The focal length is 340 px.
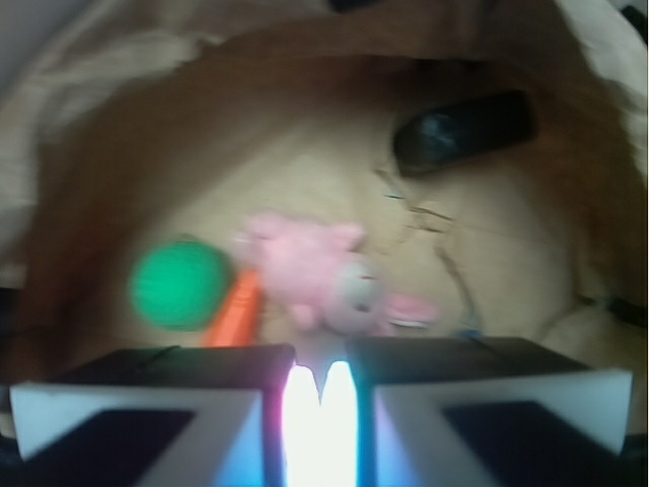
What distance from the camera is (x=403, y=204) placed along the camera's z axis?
17.7 centimetres

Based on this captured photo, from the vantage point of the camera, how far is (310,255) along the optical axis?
149mm

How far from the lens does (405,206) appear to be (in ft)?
0.579

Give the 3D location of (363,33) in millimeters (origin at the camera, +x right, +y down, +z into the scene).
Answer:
(19, -75, 114)

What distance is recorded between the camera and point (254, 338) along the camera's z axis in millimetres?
172

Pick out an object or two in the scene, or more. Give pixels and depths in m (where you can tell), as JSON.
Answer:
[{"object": "pink pig toy", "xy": [319, 275], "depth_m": 0.148}, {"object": "orange carrot", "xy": [236, 314], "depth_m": 0.163}, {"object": "green ball", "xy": [181, 282]}]

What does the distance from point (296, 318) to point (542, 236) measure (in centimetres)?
13.5

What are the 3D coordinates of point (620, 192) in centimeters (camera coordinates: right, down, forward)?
(14.0, -2.5, 13.7)

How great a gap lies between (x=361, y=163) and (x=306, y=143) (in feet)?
0.101

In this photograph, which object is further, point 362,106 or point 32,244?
point 362,106

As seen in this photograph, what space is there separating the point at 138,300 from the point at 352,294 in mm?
95

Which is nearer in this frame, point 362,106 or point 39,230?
point 39,230

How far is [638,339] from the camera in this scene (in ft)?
0.447

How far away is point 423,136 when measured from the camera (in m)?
0.140

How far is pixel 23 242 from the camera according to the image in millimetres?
98

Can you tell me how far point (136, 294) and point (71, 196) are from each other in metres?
0.050

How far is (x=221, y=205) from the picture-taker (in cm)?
17.6
